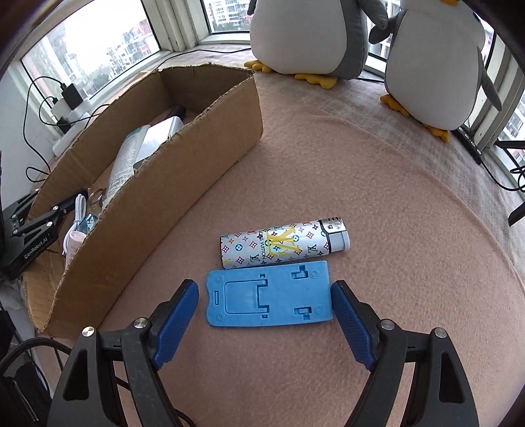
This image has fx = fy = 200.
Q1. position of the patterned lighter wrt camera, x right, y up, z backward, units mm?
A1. (12, -9, -123)

